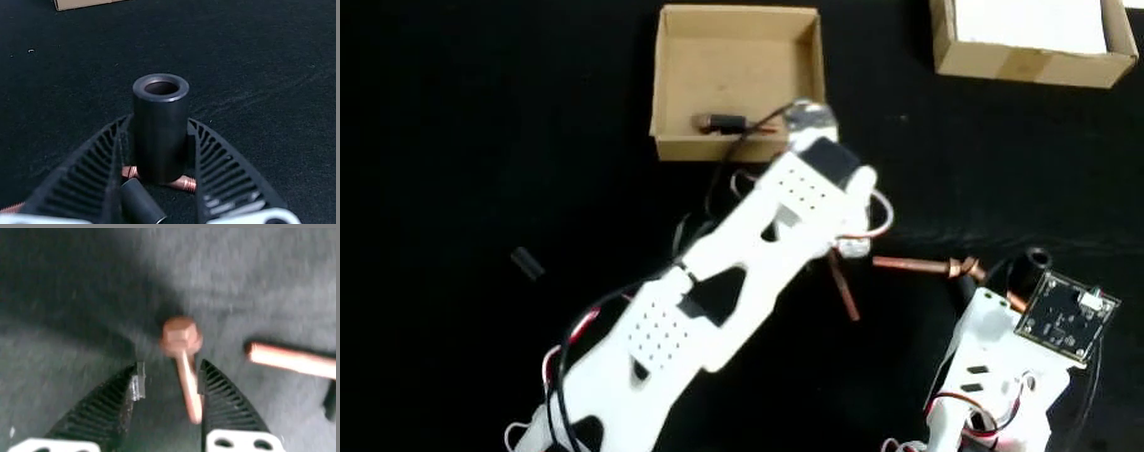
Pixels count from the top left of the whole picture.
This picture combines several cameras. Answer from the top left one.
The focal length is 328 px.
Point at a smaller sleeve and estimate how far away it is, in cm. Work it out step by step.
Location: (143, 208)
Edges: (127, 218), (152, 198)
Apparent span = sqrt((152 - 127)^2 + (218 - 198)^2) = 32 px
True span ≈ 2.0 cm
Distance from the camera = focal length * true span / apparent span = 328 * 2.0 / 32 = 20.5 cm
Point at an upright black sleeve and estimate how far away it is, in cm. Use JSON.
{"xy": [161, 117], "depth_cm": 11.1}
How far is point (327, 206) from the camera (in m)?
0.236
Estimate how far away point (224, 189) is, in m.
0.090
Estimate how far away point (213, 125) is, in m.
0.275
